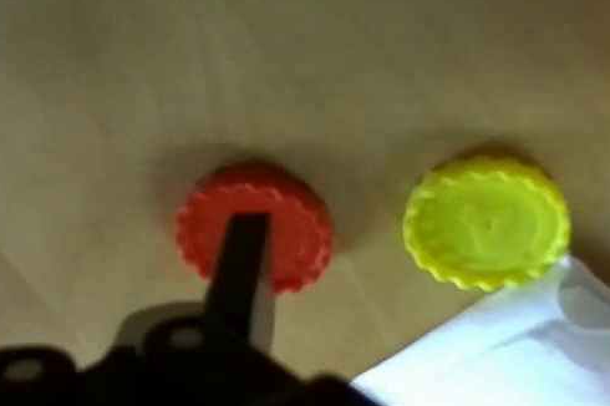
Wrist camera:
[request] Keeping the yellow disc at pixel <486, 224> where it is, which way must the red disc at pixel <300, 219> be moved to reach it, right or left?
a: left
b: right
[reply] b
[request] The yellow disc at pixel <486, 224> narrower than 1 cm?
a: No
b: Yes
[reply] a
